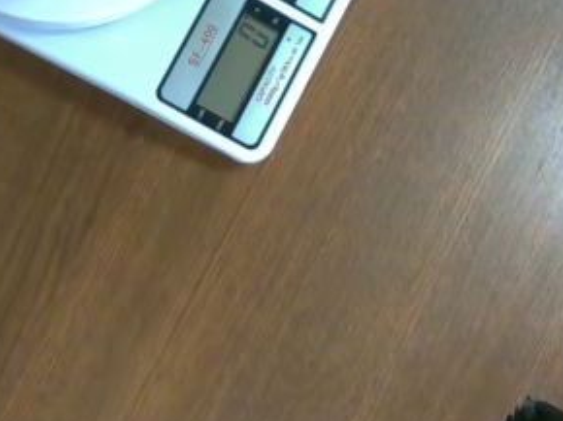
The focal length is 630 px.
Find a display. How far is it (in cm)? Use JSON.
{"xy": [241, 63], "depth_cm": 30.7}
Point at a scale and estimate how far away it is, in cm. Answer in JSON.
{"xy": [193, 22], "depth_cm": 30.5}
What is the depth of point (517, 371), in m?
0.313
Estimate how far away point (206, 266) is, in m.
0.315
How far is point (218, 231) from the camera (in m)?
0.317
